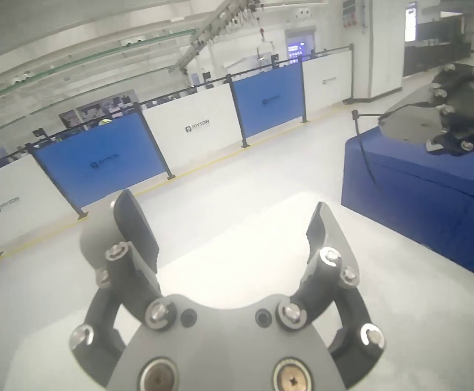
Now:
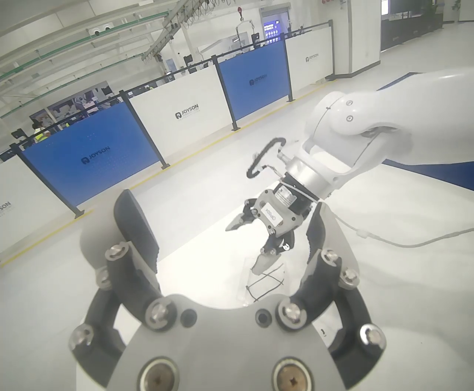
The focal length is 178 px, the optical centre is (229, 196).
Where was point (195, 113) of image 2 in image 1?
[205, 128]
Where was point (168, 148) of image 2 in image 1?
[176, 159]
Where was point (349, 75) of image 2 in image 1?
[367, 100]
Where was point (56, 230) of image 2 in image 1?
[58, 228]
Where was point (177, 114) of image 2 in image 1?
[187, 127]
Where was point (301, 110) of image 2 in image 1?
[314, 133]
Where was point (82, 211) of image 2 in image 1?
[86, 213]
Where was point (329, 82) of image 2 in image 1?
[346, 105]
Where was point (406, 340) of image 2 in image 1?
out of view
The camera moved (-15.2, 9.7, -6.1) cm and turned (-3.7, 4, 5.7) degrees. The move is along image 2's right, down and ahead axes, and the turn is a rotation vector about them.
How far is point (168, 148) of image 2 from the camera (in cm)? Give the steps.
In image 1: (176, 159)
Lens distortion: small
With the camera's turn undone = (176, 159) rotated by (3.7, -4, -5.7) degrees = (157, 152)
Shift in x = 157 - 168 = -11 px
Pixels from centre = 157 - 229 = -72 px
Depth = (focal length * move right - pixels from centre * move ahead) / shift = (178 * (-15.2) - (-72) * (-6.1)) / (-11) = (-2705.6 - 439.2) / (-11) = -3144.8 / (-11) = 285.9 cm
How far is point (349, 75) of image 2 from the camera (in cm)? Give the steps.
In image 1: (367, 100)
Lens distortion: too large to triangulate
Depth by eye ≈ 367.7 cm
